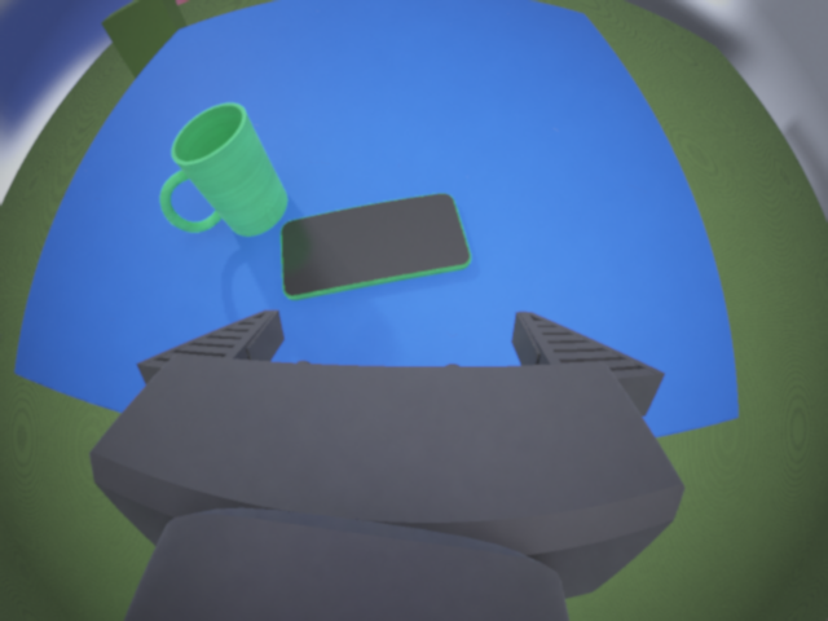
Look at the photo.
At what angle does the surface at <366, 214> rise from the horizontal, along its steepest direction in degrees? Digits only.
0

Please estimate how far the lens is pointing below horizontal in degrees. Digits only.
73

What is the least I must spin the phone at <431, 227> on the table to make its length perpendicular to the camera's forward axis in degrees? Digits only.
11

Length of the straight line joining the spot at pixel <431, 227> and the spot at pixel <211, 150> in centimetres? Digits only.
20.8

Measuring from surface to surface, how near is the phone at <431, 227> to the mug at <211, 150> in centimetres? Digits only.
1.2

